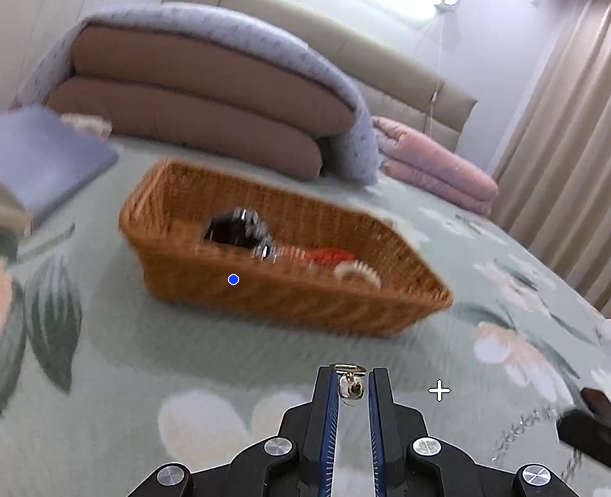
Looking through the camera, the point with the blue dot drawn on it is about 24.4 centimeters away.
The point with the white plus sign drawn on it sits 27.7 centimeters from the camera.
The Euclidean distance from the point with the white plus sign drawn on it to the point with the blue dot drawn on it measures 20.0 centimeters.
